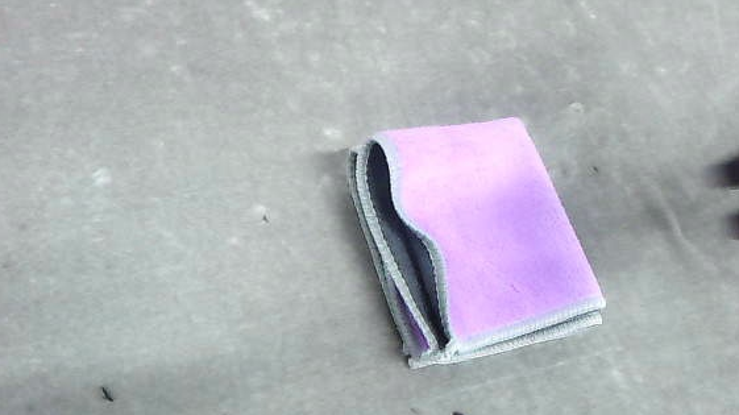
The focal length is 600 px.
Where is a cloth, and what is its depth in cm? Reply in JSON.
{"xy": [484, 269], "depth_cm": 30.5}
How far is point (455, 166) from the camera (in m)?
0.32
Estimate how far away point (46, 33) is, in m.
0.32
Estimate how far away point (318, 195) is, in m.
0.32
